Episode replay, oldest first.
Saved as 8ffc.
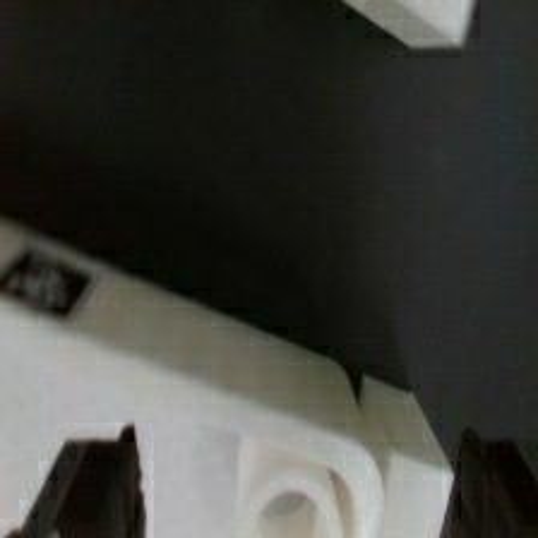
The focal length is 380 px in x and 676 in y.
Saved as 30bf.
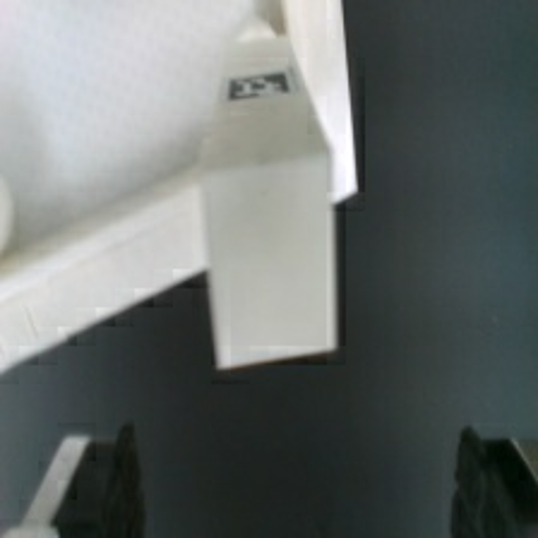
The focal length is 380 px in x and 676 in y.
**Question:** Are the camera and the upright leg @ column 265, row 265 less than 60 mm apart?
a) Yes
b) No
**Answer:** b) No

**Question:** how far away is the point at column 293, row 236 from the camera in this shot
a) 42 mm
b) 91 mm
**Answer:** b) 91 mm

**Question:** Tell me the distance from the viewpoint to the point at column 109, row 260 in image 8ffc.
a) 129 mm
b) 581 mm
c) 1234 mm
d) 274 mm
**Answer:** a) 129 mm

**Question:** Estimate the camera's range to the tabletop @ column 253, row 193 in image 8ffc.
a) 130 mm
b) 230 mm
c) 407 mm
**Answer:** a) 130 mm

